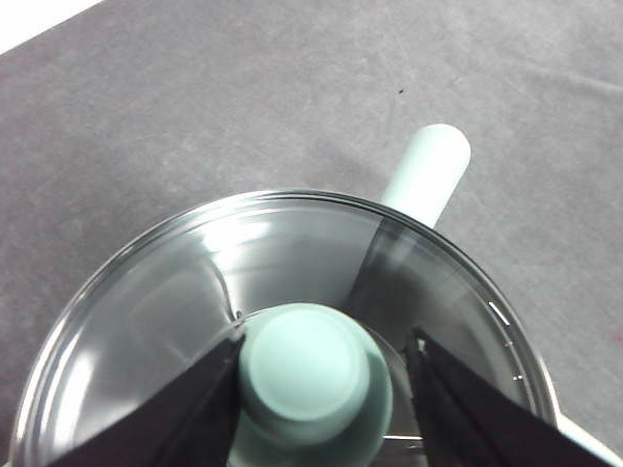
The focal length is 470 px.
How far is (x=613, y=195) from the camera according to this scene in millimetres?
369

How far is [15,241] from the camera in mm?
328

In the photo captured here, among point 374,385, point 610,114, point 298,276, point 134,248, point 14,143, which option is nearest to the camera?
point 374,385

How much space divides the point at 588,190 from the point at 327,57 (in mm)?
251

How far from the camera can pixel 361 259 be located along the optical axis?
0.601ft

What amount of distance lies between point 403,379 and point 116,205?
258 millimetres

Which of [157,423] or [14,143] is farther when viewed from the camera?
[14,143]

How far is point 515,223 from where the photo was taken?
0.35m

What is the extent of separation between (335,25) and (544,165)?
0.24m

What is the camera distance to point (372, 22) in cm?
46.5

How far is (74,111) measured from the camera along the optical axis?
388 millimetres

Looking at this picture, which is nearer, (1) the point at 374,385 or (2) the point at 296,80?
(1) the point at 374,385

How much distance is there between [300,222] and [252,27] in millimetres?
337

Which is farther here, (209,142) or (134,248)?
(209,142)

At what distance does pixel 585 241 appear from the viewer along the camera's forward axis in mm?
348

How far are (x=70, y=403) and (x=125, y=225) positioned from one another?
0.21 metres

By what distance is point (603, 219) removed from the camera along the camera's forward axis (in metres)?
0.36

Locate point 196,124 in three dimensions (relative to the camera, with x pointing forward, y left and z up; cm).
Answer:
(38.9, 9.4, 9.0)

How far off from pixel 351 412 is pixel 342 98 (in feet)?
1.14

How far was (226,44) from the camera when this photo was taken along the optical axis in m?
0.44

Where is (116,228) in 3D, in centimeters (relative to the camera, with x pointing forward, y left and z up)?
(33.6, 13.6, 0.3)

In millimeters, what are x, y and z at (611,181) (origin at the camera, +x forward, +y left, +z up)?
(377, -243, 43)

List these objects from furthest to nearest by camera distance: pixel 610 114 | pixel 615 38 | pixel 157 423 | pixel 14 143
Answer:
pixel 615 38 > pixel 610 114 > pixel 14 143 > pixel 157 423
